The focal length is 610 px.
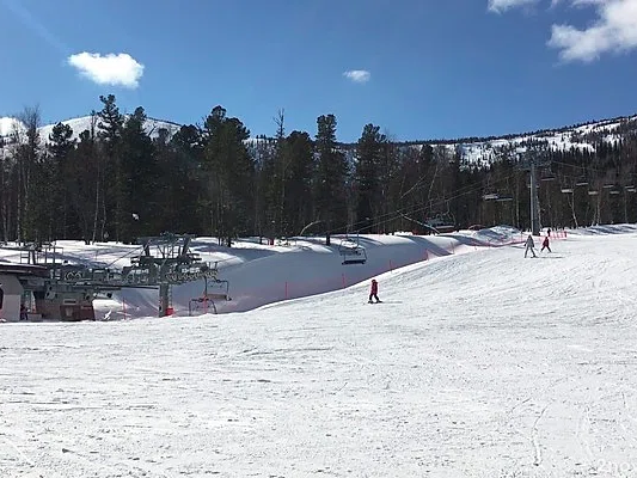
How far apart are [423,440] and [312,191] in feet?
172

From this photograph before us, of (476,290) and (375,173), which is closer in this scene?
(476,290)

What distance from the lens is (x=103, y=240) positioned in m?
53.0

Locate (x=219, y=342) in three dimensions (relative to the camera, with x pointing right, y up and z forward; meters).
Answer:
(-2.46, -2.57, 15.17)

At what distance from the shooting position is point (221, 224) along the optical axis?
47397 mm

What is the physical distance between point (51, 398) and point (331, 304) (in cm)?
1750

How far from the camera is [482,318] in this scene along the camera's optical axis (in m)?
19.7

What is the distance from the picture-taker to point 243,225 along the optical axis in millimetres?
53485

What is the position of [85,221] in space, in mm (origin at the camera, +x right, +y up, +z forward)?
(-20727, 1543, 54427)

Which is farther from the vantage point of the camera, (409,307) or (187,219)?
(187,219)

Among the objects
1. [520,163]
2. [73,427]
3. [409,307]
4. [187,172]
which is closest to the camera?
[73,427]

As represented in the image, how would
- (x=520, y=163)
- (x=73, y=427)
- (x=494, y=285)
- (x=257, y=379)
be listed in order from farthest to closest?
(x=520, y=163)
(x=494, y=285)
(x=257, y=379)
(x=73, y=427)

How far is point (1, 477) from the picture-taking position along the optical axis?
553 centimetres

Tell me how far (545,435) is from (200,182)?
5098 cm

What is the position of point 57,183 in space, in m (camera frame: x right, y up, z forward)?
(-23.63, 5.04, 55.51)

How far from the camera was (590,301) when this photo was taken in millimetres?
22306

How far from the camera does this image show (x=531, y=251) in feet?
118

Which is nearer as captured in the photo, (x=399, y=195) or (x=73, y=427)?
(x=73, y=427)

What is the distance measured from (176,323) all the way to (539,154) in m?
36.8

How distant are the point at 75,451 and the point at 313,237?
1908 inches

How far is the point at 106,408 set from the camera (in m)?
8.29

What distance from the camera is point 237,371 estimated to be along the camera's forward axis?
449 inches

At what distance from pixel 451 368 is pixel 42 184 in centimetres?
4654
